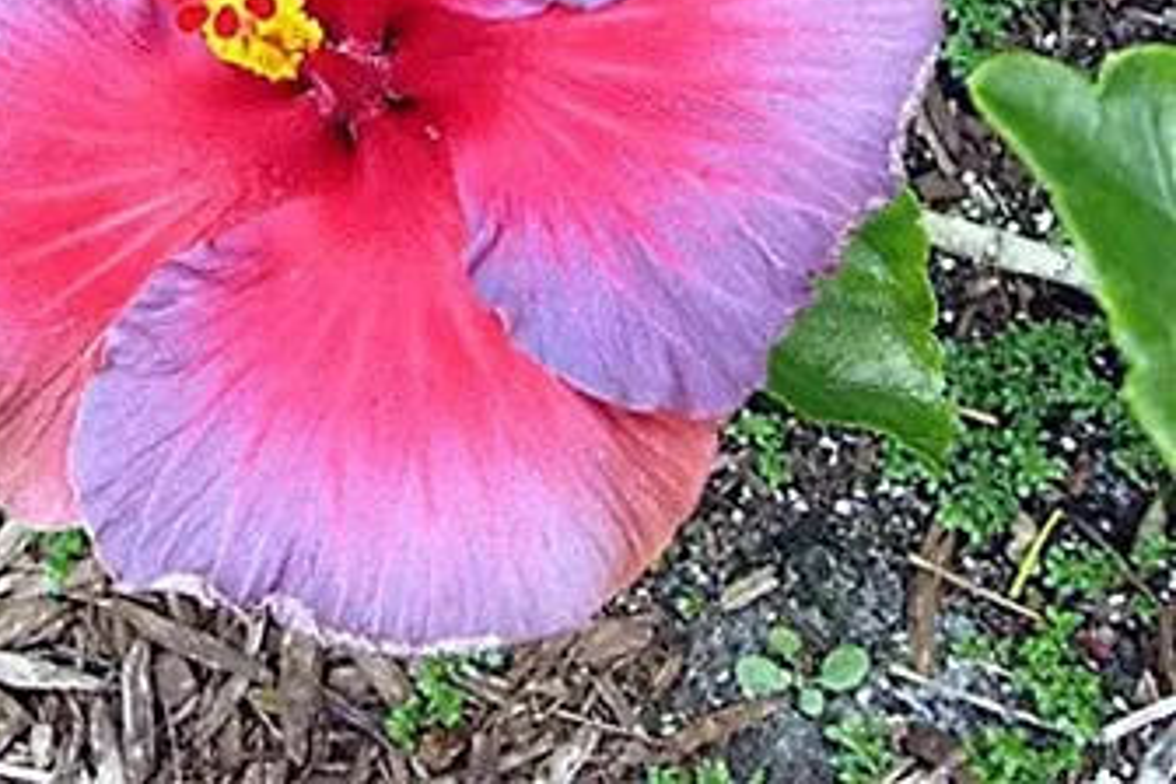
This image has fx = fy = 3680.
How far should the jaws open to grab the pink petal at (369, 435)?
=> roughly 7.5 centimeters
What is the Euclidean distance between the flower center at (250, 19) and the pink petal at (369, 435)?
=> About 5.7 centimeters apart.
